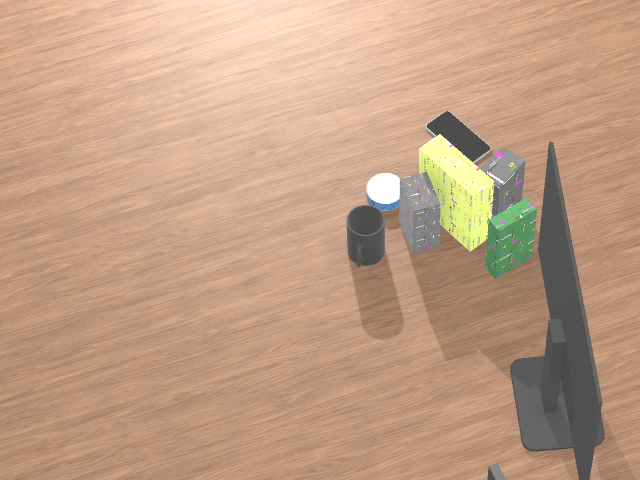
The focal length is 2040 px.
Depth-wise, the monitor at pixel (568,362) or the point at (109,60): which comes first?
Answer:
monitor at pixel (568,362)
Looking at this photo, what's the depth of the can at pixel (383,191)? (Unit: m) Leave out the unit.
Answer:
4.50
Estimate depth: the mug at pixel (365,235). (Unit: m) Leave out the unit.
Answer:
4.34
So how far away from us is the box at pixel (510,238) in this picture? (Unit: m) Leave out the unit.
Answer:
4.31
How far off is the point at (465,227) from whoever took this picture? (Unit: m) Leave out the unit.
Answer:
4.39
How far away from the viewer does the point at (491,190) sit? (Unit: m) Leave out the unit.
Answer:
4.32
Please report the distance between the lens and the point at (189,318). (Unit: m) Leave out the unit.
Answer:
4.36
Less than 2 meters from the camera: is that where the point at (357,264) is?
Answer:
No
